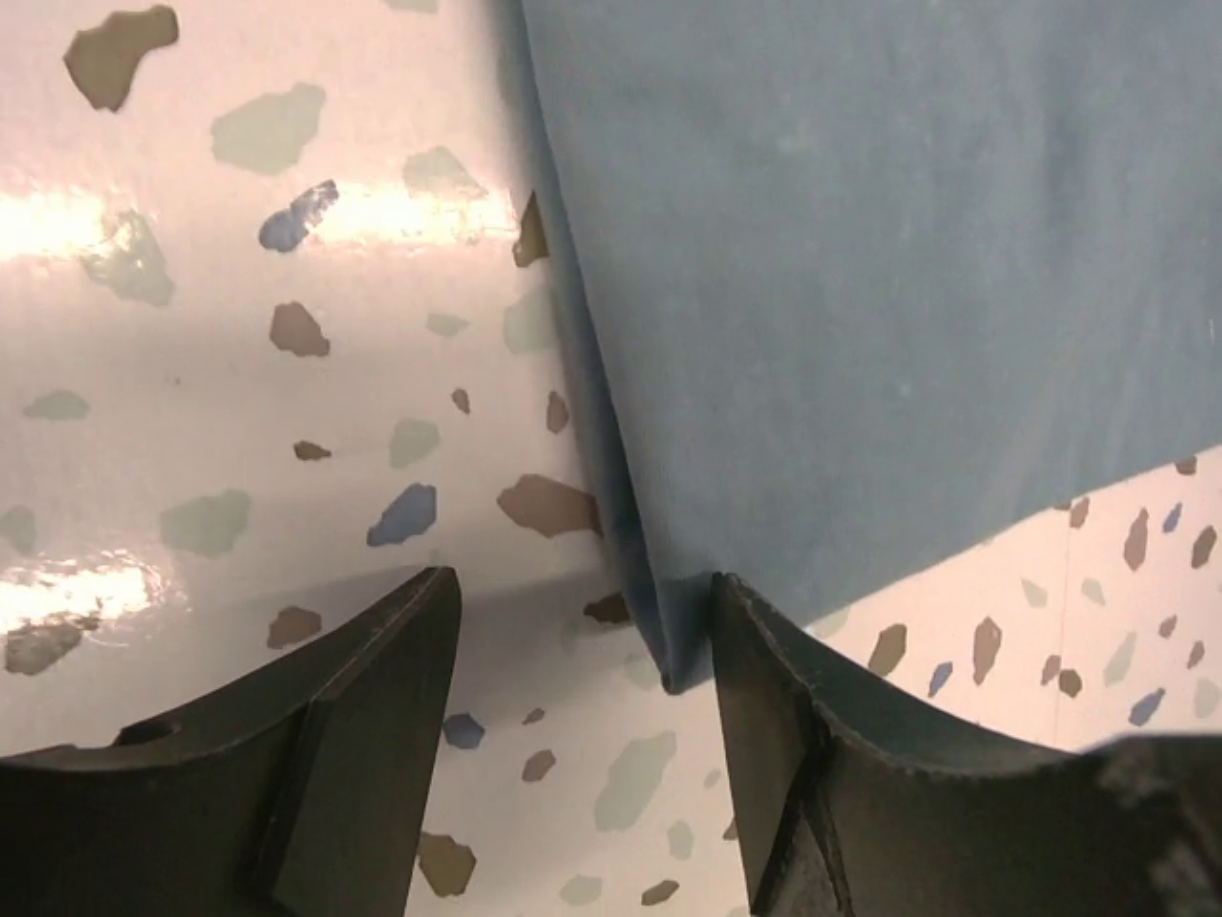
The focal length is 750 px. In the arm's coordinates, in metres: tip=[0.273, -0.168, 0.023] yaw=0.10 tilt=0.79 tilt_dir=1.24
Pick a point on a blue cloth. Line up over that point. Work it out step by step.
Blue cloth: pixel (898, 243)
Spot straight below the gripper: (559, 569)
Offset right in the image ≈ 0.074 m
Offset up in the image ≈ 0.071 m
Image right, in the arm's axes = (cos(yaw), sin(yaw)) = (cos(0.10), sin(0.10)) = (0.995, 0.100)
Image up, in the arm's axes = (-sin(yaw), cos(yaw)) = (-0.100, 0.995)
Move = offset right · image right + offset up · image up = 0.074 · (0.995, 0.100) + 0.071 · (-0.100, 0.995) = (0.067, 0.078) m
New position = tip + move = (0.273, -0.168) + (0.067, 0.078) = (0.340, -0.090) m
Length of the move = √(0.067² + 0.078²) = 0.103 m
Already lined up (within 0.02 m)? 0.103 ≥ 0.02, so no
